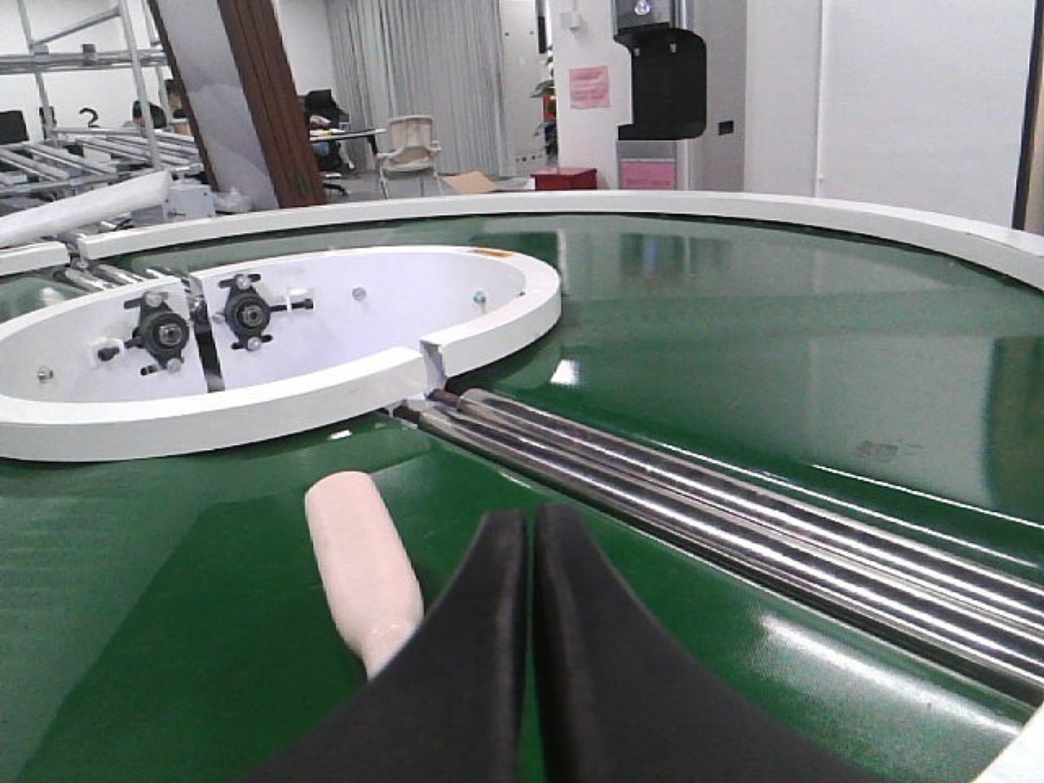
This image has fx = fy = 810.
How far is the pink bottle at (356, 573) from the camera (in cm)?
34.6
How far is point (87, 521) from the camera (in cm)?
53.8
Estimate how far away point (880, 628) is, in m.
0.378
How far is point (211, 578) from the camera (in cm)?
46.5
